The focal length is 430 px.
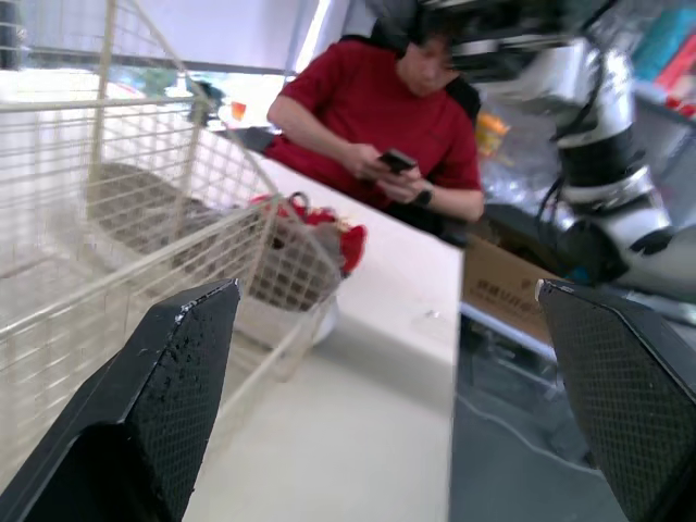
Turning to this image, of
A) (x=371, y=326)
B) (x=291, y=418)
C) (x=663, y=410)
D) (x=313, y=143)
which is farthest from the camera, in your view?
(x=313, y=143)

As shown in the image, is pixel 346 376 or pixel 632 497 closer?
pixel 632 497

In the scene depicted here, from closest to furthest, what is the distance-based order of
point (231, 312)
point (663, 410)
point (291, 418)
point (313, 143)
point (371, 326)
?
point (663, 410)
point (231, 312)
point (291, 418)
point (371, 326)
point (313, 143)

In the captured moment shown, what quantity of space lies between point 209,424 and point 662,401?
0.076 metres

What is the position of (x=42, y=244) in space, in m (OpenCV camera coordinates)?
(-0.254, -0.013, 0.349)

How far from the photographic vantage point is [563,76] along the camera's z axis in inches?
12.12

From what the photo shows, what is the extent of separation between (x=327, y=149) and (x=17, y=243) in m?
0.789

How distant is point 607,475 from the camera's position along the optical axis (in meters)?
0.075

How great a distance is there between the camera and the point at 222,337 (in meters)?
0.090

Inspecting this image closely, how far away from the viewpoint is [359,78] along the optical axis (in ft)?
3.645

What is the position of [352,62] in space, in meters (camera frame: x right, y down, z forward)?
(0.004, -0.512, 1.110)

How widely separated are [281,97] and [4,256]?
86.9 centimetres

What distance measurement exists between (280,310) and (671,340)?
28.0 cm

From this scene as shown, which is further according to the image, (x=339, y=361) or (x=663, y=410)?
(x=339, y=361)

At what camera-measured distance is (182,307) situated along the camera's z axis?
0.073m

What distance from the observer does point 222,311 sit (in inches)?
3.60

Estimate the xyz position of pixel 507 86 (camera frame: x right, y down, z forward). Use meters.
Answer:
(0.117, -0.130, 0.320)

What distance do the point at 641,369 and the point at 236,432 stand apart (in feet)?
0.897

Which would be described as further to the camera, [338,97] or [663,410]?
[338,97]

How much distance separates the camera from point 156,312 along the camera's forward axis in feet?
0.238

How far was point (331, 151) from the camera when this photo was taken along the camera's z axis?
1053 mm

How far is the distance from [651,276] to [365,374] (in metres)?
0.259

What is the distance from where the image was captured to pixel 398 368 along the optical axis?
41.9 cm
